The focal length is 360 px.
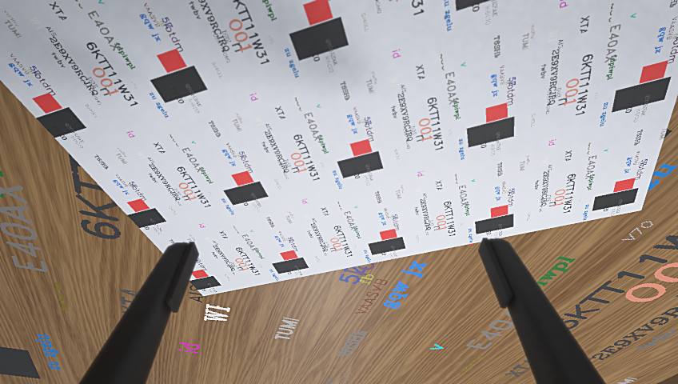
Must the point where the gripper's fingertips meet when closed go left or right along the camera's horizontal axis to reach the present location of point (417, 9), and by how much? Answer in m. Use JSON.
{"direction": "right", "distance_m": 0.032}

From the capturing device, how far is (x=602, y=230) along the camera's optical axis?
0.741 ft

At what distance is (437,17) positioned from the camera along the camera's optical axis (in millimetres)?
146

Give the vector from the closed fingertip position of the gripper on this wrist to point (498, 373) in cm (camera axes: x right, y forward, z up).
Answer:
(15.8, 24.6, -16.3)

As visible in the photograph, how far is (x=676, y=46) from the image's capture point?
154 millimetres

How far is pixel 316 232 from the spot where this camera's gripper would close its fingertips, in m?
0.119

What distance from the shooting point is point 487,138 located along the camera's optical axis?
0.599ft

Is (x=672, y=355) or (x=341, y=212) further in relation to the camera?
(x=672, y=355)

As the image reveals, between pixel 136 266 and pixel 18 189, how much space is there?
0.266 ft

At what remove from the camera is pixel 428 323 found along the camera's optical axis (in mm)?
296

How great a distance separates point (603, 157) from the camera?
0.190 m

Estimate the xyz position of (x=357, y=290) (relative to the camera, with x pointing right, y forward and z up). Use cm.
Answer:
(1.4, 26.6, -7.3)

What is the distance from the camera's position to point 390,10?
0.474ft

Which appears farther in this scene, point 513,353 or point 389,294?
point 513,353

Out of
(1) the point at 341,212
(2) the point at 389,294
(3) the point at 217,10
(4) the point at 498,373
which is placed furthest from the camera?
(4) the point at 498,373

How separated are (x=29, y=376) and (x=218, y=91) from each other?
0.391 metres

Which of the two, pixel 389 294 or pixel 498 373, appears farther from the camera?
pixel 498 373

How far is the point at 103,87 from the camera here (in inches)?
6.49

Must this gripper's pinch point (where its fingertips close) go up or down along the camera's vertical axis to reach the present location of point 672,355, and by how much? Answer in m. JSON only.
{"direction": "down", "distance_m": 0.136}

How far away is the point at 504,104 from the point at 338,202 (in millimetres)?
101

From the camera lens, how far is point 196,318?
0.289 m

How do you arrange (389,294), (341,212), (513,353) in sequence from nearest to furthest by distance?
(341,212)
(389,294)
(513,353)

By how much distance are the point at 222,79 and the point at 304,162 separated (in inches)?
2.26

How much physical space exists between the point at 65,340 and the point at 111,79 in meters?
0.270

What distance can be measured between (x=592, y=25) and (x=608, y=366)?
34.5 cm

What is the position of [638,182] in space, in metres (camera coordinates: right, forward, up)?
(0.169, 0.201, 0.005)

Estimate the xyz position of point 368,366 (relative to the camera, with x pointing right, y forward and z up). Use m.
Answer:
(0.029, 0.345, -0.169)
